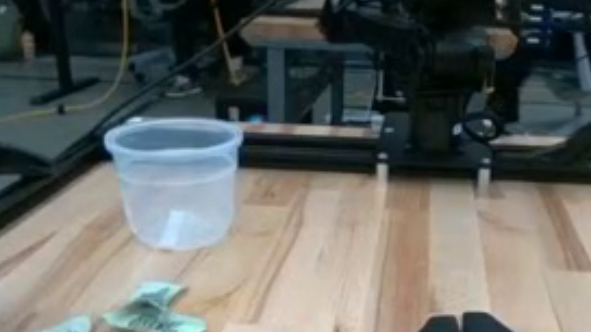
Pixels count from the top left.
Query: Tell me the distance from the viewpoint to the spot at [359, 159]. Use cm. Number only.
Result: 77.4
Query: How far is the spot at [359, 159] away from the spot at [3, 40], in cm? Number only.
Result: 452.6
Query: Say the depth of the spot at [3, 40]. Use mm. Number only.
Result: 4818
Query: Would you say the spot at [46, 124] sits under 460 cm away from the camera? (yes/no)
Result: Yes
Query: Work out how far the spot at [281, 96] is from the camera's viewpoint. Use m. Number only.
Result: 2.167
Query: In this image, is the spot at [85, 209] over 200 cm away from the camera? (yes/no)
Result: No
